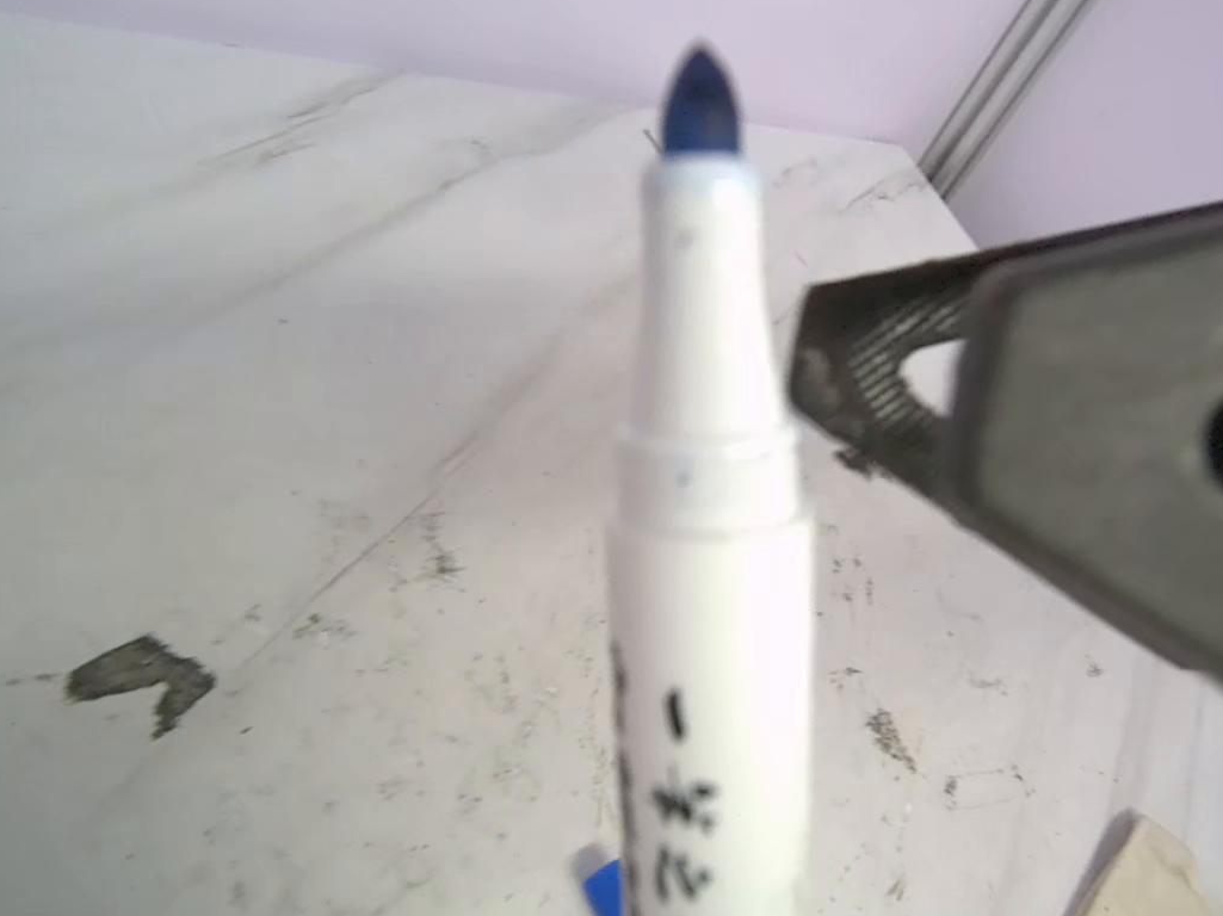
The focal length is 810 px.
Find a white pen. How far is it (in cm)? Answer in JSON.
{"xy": [715, 532], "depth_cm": 5.2}
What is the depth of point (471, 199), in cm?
38.0
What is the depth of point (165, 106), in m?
0.322
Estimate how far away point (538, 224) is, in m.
0.394
